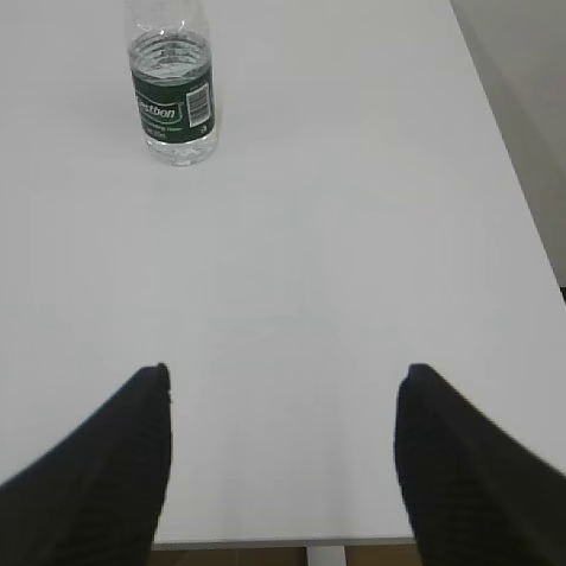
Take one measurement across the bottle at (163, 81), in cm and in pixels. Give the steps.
Actual size: about 5.5 cm
Opposite edges: (133, 84), (212, 78)
Size in pixels = sqrt((212 - 133)^2 + (84 - 78)^2) = 79 px
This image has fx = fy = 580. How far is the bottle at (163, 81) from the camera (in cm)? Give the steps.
Distance = focal length * actual size / size in pixels = 580 * 5.5 / 79 = 40.4 cm
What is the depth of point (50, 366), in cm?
34.8
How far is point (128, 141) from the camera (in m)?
0.472
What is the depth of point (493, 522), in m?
0.072
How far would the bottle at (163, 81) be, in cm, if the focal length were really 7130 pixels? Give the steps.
Distance = focal length * actual size / size in pixels = 7130 * 5.5 / 79 = 496.4 cm
